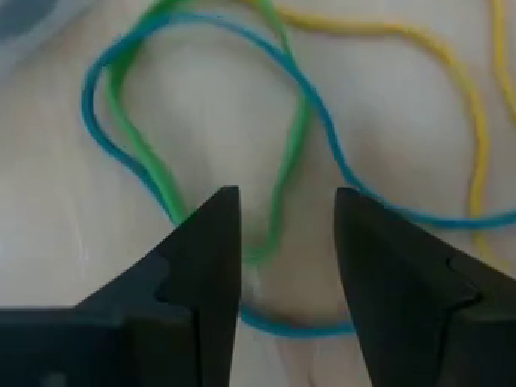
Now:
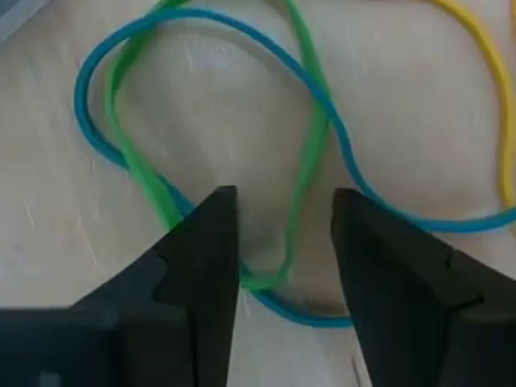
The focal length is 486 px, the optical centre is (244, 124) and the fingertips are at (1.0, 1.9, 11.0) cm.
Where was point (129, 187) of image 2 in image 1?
[131, 185]
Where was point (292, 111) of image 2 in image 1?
[277, 118]
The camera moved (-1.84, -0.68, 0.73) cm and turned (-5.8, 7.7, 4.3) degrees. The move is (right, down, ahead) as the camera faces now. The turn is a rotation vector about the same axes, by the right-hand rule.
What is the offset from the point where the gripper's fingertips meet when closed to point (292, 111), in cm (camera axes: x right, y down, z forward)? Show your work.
Match in image 1: (277, 118)
Lens distortion: small
Corrected for the turn = (277, 118) rotated by (5.8, -7.7, -4.3) degrees = (209, 69)
Shift in x = 209 − 292 = -83 px
Pixels from centre = 209 − 244 = -35 px
Depth = (focal length × move right − pixels from centre × move ahead) / shift = (486 × (-1.84) − (-35) × 0.73) / (-83) = (-894.24 − (-25.55)) / (-83) = -868.69 / (-83) = 10.5 cm
Right of the camera = (x − centre x) × depth / focal length = (292 − 244) × 10.5 / 486 = 1.0 cm
Down from the camera = (y − centre y) × depth / focal length = (111 − 124) × 10.5 / 486 = -0.3 cm
Offset = (right, down, depth) − fingertips = (1.0, -0.3, 10.5) − (1.0, 1.9, 11.0) = (0.0, -2.2, -0.5) cm
Would closing now pinch that exact spot? no
